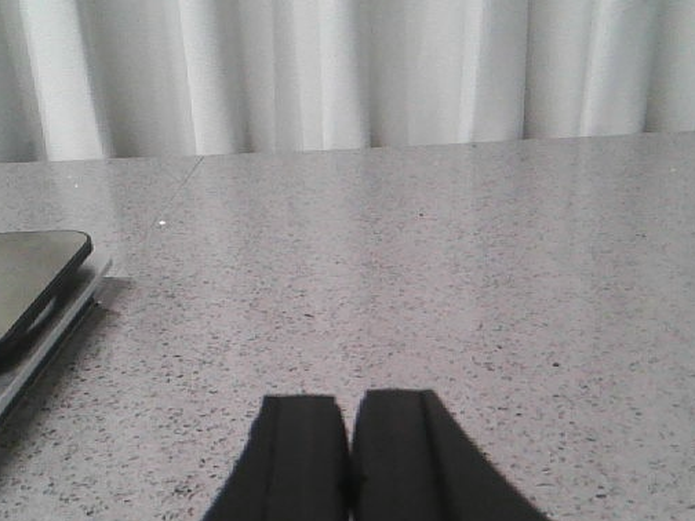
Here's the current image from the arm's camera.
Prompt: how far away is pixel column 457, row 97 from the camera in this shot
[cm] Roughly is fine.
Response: 70

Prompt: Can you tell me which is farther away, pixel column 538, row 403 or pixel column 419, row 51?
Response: pixel column 419, row 51

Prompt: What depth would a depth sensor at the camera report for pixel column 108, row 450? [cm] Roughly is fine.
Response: 26

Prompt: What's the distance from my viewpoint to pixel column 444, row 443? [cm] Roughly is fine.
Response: 9

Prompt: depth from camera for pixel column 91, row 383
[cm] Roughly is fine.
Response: 31

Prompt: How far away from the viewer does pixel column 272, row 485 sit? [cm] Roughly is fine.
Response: 8

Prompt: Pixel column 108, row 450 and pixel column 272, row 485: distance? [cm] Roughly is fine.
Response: 21

